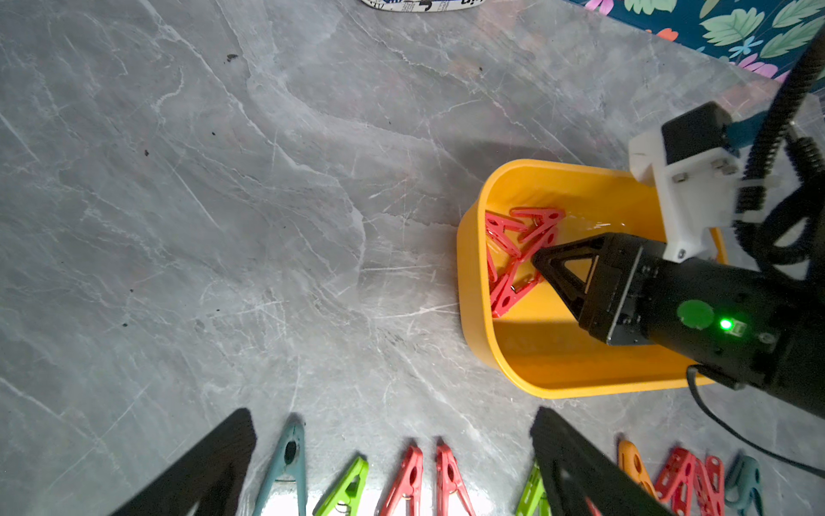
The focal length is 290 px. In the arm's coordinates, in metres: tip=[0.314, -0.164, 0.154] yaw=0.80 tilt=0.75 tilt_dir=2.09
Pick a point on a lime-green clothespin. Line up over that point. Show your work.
Lime-green clothespin: pixel (348, 491)
Where the gripper would land: (354, 373)
Gap right in the image ≈ -0.001 m
Gap up in the image ≈ -0.076 m
Image right, in the arm's axes = (cos(yaw), sin(yaw)) = (cos(0.80), sin(0.80)) = (0.697, 0.717)
Image up, in the arm's axes = (-sin(yaw), cos(yaw)) = (-0.717, 0.697)
Move = gap right · image right + gap up · image up = -0.001 · (0.697, 0.717) + (-0.076) · (-0.717, 0.697) = (0.054, -0.054) m
New position = tip + move = (0.314, -0.164) + (0.054, -0.054) = (0.368, -0.218) m
Distance to move = √(0.054² + (-0.054)²) = 0.076 m
Lined up to begin with (within 0.02 m)? 0.076 ≥ 0.02, so no
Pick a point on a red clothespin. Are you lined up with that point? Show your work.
Red clothespin: pixel (451, 482)
Where the gripper would land: (354, 373)
Gap right in the image ≈ 0.075 m
Gap up in the image ≈ -0.075 m
Image right, in the arm's axes = (cos(yaw), sin(yaw)) = (cos(0.80), sin(0.80)) = (0.697, 0.717)
Image up, in the arm's axes = (-sin(yaw), cos(yaw)) = (-0.717, 0.697)
Move = gap right · image right + gap up · image up = 0.075 · (0.697, 0.717) + (-0.075) · (-0.717, 0.697) = (0.106, 0.002) m
New position = tip + move = (0.314, -0.164) + (0.106, 0.002) = (0.420, -0.162) m
Distance to move = √(0.106² + 0.002²) = 0.106 m
Lined up (within 0.02 m)? 0.106 ≥ 0.02, so no
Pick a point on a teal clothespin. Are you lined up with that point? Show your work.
Teal clothespin: pixel (288, 466)
Where the gripper would land: (354, 373)
Gap right in the image ≈ -0.044 m
Gap up in the image ≈ -0.058 m
Image right, in the arm's axes = (cos(yaw), sin(yaw)) = (cos(0.80), sin(0.80)) = (0.697, 0.717)
Image up, in the arm's axes = (-sin(yaw), cos(yaw)) = (-0.717, 0.697)
Move = gap right · image right + gap up · image up = -0.044 · (0.697, 0.717) + (-0.058) · (-0.717, 0.697) = (0.011, -0.072) m
New position = tip + move = (0.314, -0.164) + (0.011, -0.072) = (0.325, -0.236) m
Distance to move = √(0.011² + (-0.072)²) = 0.073 m
Lined up (within 0.02 m)? 0.073 ≥ 0.02, so no
